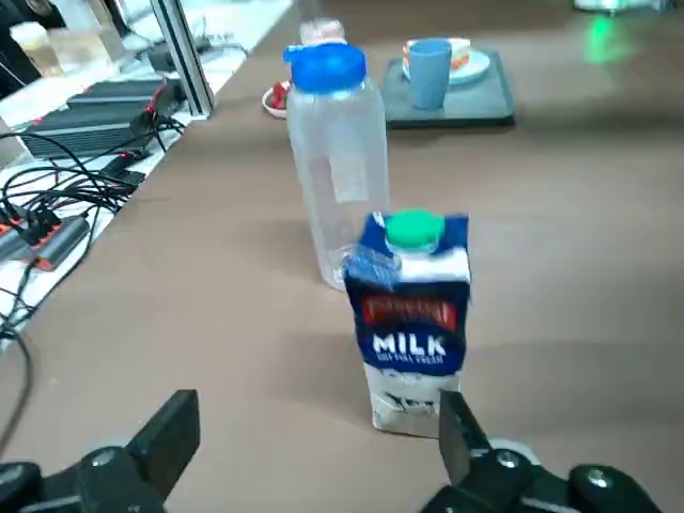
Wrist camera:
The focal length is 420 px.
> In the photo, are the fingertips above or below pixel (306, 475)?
The fingertips appear above pixel (306, 475) in the photo.
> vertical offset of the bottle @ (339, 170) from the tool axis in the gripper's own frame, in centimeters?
The gripper should go 11 cm up.
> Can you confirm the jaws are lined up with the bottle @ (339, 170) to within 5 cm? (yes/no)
no
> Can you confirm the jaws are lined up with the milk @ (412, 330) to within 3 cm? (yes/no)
no
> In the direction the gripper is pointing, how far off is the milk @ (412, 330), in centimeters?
11 cm.
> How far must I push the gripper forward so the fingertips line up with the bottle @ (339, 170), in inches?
The bottle @ (339, 170) is 9 in ahead.
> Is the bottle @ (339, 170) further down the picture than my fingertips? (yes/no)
No.
